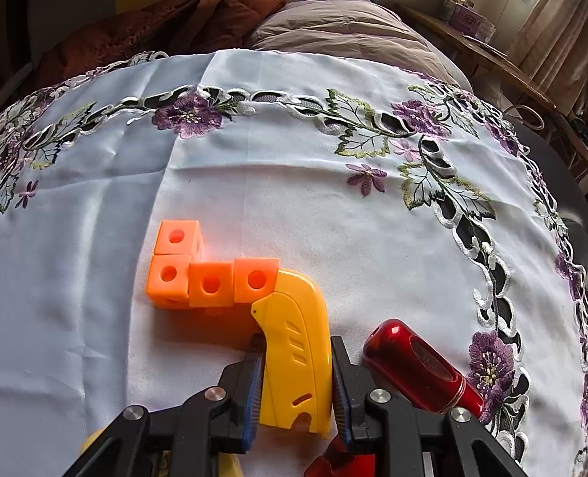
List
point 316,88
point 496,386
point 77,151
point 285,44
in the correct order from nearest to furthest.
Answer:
point 496,386, point 77,151, point 316,88, point 285,44

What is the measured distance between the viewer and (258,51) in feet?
0.854

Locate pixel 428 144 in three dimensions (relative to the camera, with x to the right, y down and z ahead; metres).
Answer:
(0.117, -0.087, 0.210)

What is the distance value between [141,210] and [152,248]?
0.028m

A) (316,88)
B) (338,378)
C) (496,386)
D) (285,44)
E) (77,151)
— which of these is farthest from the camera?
(285,44)

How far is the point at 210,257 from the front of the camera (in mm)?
135

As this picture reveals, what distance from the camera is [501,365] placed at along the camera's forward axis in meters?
0.119

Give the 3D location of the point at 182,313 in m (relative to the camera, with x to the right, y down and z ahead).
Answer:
(-0.054, 0.035, 0.118)

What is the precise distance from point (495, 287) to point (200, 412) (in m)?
0.190

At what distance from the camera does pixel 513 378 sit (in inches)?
4.49

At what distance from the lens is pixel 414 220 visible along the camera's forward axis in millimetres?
166

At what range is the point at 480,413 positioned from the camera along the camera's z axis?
0.085 metres

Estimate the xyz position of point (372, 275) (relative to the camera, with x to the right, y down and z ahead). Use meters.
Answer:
(0.043, 0.020, 0.142)

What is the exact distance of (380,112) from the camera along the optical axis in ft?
0.720

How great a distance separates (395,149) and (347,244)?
0.335ft

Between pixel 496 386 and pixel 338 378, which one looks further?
pixel 496 386

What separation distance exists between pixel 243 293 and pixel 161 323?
0.149 feet

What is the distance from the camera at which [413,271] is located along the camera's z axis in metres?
0.147

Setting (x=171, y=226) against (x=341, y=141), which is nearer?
(x=171, y=226)

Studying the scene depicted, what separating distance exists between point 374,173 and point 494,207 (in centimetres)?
11.8

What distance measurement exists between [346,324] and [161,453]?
0.101 m

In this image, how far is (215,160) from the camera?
16.7 centimetres

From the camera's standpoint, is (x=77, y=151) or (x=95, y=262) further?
(x=77, y=151)
